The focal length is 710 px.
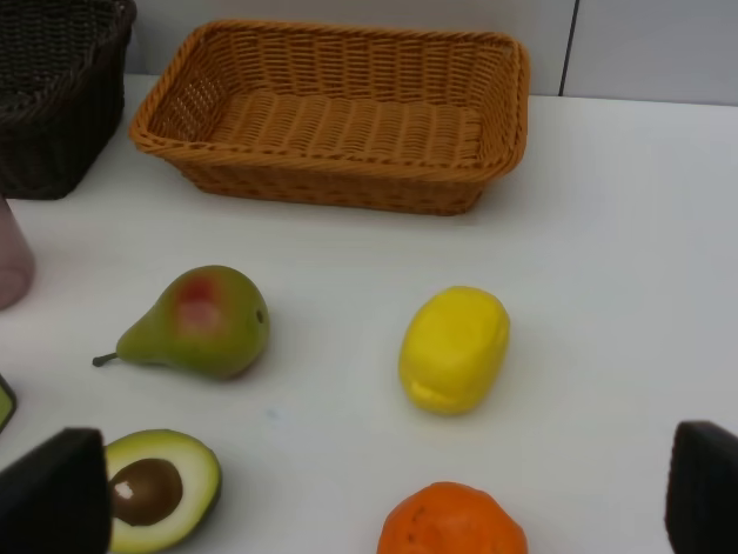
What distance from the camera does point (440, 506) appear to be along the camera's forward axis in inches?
13.65

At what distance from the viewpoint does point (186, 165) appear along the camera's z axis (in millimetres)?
544

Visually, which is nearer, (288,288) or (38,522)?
(38,522)

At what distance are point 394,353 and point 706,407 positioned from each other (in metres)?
0.19

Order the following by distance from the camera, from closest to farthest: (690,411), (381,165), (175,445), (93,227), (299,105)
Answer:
(175,445)
(690,411)
(381,165)
(93,227)
(299,105)

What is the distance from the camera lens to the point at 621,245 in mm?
533

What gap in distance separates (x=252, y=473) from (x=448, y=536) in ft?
0.44

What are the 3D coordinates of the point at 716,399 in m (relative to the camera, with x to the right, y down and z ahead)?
(0.212, 0.075, 0.437)

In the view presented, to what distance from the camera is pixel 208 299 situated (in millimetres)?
427

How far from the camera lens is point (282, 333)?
19.23 inches

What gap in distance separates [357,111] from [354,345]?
0.832 ft

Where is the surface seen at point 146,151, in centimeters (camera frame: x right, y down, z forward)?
(-16.4, -9.3, 52.7)

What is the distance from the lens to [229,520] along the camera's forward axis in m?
0.40

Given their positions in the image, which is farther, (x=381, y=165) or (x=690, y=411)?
(x=381, y=165)

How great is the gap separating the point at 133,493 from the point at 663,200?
0.44 m

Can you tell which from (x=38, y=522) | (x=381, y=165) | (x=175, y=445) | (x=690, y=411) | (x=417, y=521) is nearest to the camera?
(x=38, y=522)

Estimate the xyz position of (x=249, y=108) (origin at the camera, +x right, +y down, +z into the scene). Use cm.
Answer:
(-10.9, -15.3, 64.8)

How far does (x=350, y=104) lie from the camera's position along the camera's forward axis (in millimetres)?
648

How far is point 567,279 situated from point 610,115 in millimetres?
214

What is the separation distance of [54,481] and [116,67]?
0.57 meters

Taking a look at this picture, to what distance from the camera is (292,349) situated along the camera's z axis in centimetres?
47.9

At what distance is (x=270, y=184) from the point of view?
55.2cm
